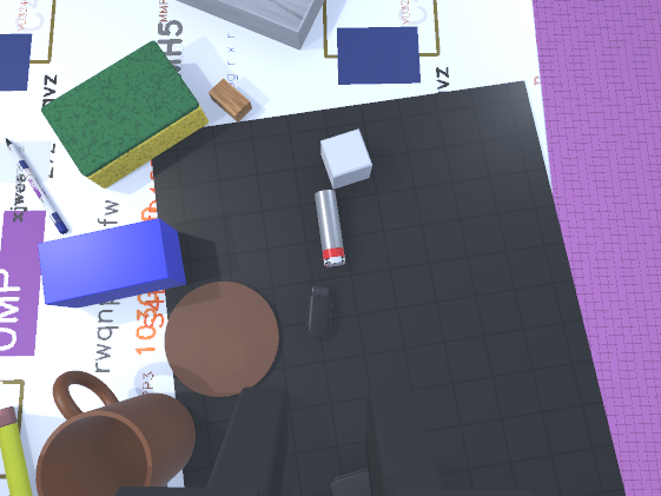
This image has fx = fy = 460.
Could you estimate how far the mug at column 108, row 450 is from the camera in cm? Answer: Roughly 37.2 cm.
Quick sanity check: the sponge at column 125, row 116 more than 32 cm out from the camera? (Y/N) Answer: Y
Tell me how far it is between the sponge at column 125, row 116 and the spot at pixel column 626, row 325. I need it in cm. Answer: Roughly 141.0 cm in a straight line.
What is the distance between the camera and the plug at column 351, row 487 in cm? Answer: That's 36.5 cm.
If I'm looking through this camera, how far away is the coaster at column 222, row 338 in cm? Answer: It's 39.1 cm away.
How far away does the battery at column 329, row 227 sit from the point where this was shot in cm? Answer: The battery at column 329, row 227 sits about 39.5 cm away.
